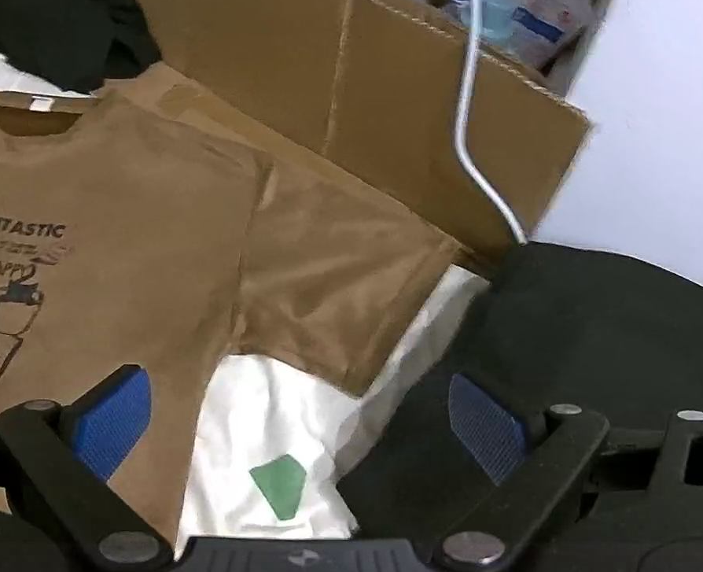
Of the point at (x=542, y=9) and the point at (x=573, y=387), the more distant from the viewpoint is the point at (x=542, y=9).
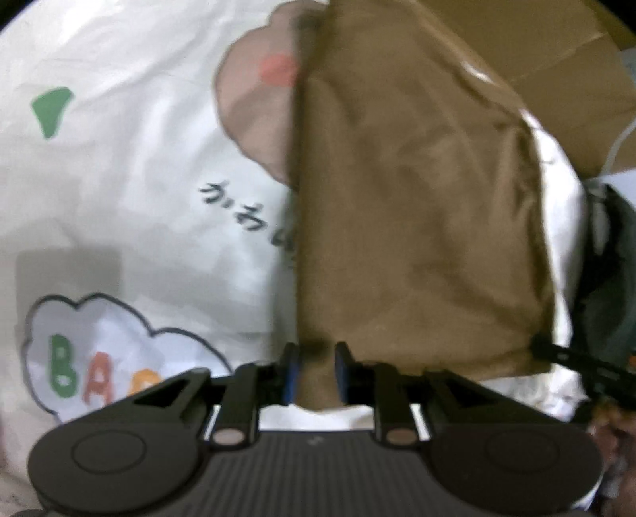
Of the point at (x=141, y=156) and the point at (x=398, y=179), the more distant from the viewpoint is the point at (x=398, y=179).
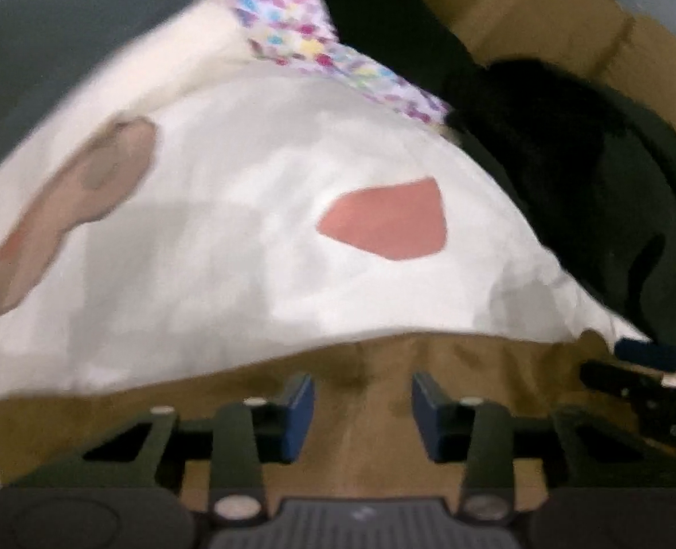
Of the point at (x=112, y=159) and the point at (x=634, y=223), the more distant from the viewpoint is the point at (x=634, y=223).
